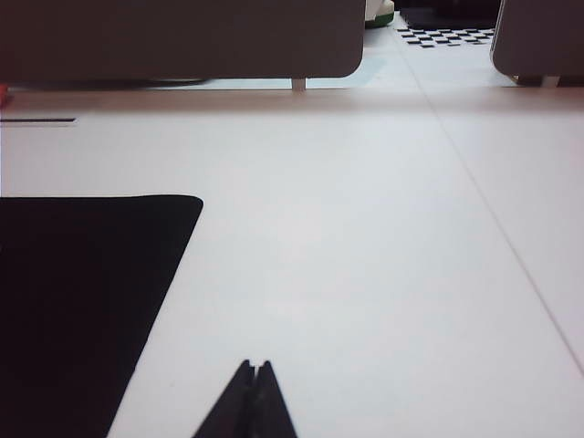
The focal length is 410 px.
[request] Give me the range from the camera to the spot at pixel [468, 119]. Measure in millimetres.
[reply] 574 millimetres.
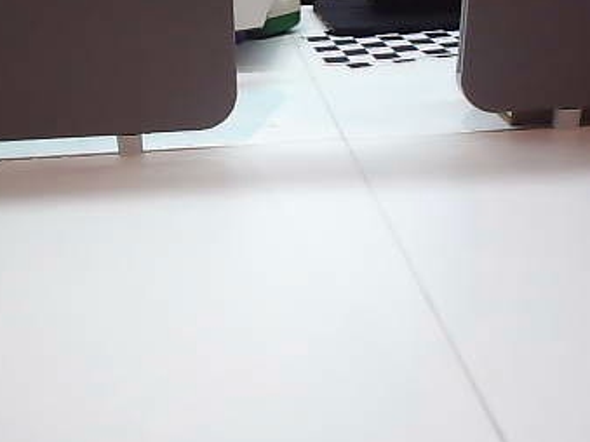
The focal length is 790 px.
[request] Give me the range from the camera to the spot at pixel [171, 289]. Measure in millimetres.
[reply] 494 millimetres.
